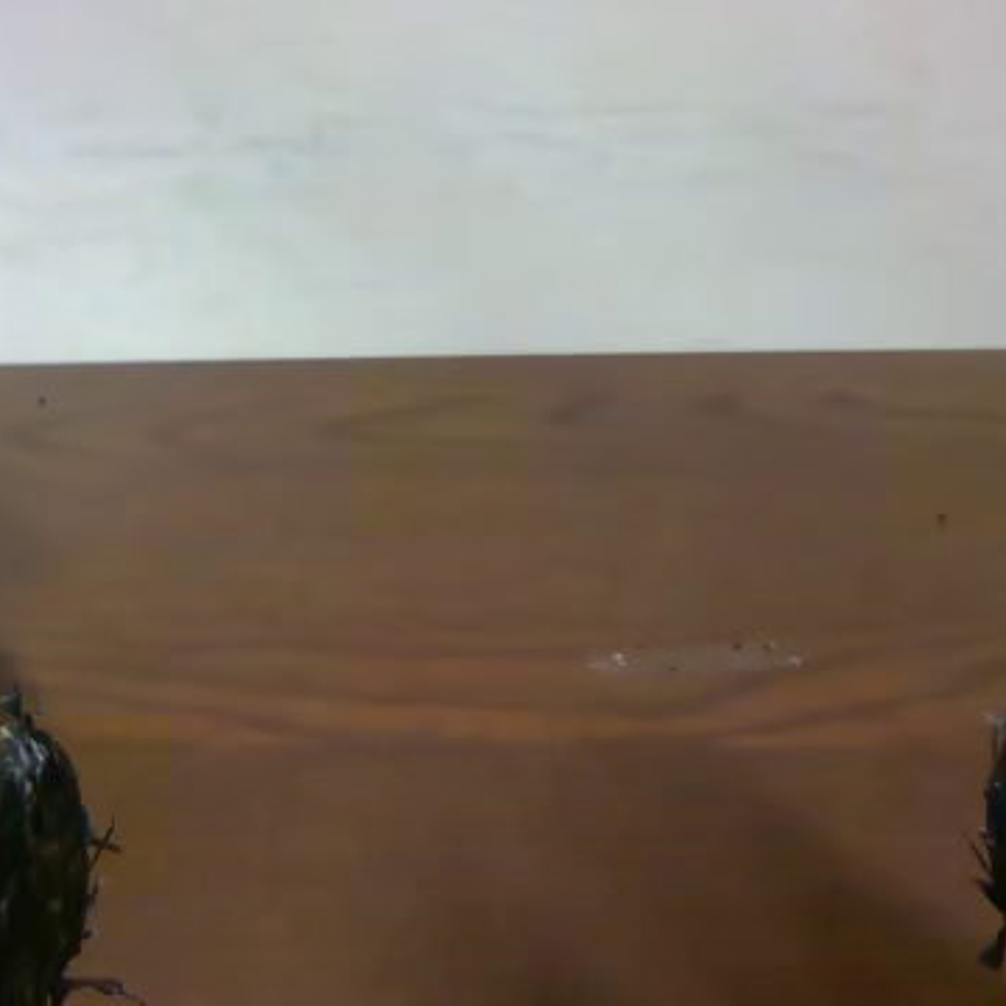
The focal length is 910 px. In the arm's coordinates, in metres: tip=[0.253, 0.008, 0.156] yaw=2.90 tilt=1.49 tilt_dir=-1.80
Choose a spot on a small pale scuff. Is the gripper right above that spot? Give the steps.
Small pale scuff: at (697, 663)
Spot straight below the gripper: below the image
Error right in the image ≈ 0.059 m
Error up in the image ≈ 0.213 m
Image right, in the arm's axes = (cos(yaw), sin(yaw)) = (cos(2.90), sin(2.90)) = (-0.971, 0.239)
Image up, in the arm's axes = (-sin(yaw), cos(yaw)) = (-0.239, -0.971)
Move = error right × image right + error up × image up = 0.059 × (-0.971, 0.239) + 0.213 × (-0.239, -0.971) = (-0.108, -0.193) m
New position = tip + move = (0.253, 0.008) + (-0.108, -0.193) = (0.145, -0.185) m
Distance to move = √((-0.108)² + (-0.193)²) = 0.221 m
Lined up (within 0.02 m)? 0.221 ≥ 0.02, so no
